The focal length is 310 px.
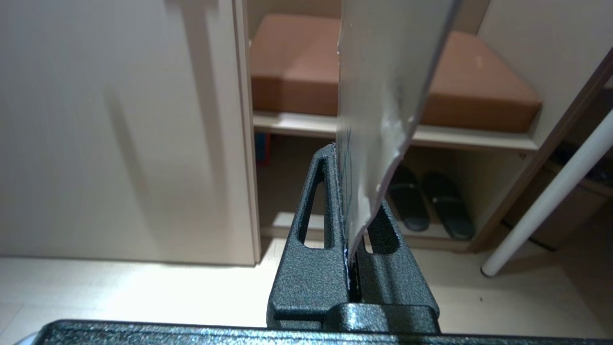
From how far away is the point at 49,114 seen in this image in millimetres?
555

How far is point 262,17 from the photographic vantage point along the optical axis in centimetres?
98.5

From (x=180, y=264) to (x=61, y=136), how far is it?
0.459 metres

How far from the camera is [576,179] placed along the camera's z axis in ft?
2.144

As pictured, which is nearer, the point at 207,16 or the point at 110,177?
the point at 207,16

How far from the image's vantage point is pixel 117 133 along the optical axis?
58.1 centimetres

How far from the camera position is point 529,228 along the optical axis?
2.506 feet

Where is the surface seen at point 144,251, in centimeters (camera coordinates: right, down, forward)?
(-44.7, 21.3, 84.2)

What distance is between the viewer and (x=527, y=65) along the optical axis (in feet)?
2.448

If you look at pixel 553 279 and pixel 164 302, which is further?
pixel 553 279

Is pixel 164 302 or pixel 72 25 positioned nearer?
pixel 72 25

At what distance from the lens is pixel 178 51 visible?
18.85 inches

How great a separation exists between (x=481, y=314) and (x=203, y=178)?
32.05 inches

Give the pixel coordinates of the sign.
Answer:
[383, 86]

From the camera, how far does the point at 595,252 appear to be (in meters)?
1.026

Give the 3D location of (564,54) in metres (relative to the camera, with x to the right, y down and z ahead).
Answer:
(0.540, -0.250, 0.644)

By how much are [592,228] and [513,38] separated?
0.785 meters

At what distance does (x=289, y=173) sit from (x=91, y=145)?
1.977 feet
